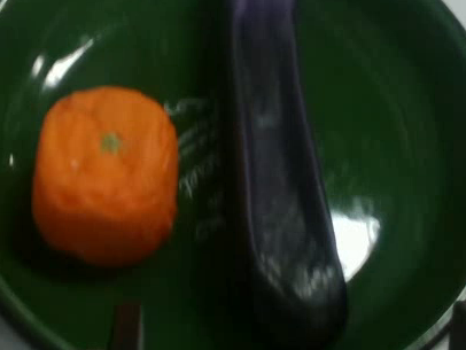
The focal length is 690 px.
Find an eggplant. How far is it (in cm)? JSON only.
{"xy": [288, 257], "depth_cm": 24.9}
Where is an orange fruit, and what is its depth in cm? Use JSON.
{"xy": [105, 183], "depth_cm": 23.9}
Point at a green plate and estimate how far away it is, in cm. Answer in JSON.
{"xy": [117, 5], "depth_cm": 31.7}
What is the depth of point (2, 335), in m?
0.266
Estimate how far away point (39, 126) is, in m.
0.296
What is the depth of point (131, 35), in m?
0.316
